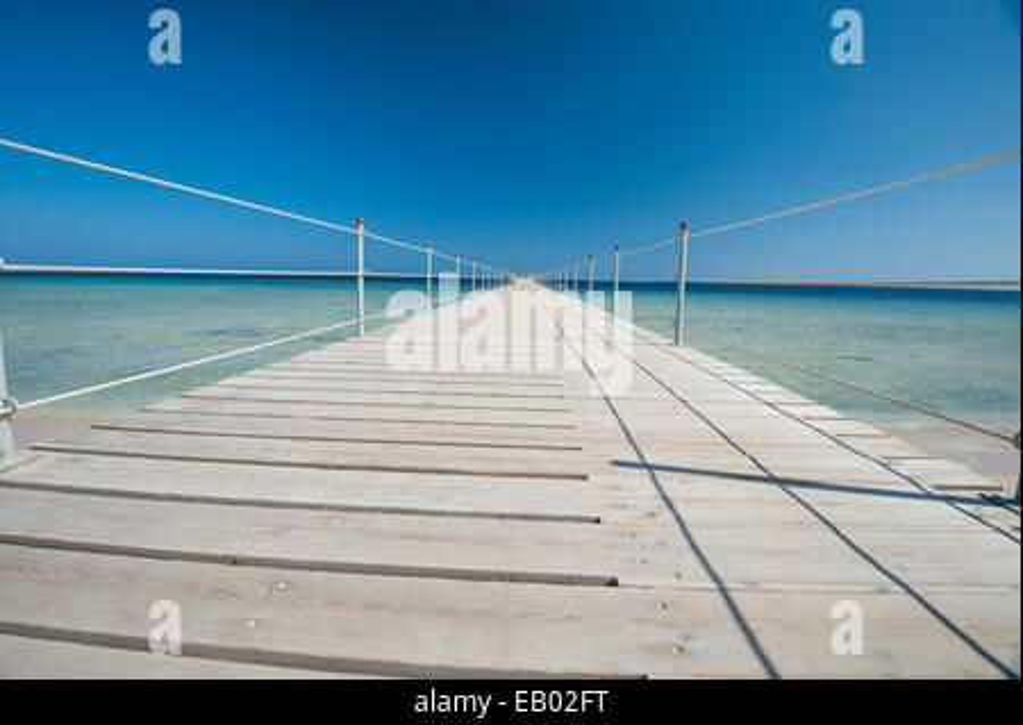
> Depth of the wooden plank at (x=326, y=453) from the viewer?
81.0 inches
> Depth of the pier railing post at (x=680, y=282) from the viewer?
165.2 inches
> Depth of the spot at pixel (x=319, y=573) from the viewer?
57.5 inches
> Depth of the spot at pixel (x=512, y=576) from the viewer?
57.2 inches
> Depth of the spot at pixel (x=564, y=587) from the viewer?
56.4 inches
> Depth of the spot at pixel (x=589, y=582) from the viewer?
56.9 inches
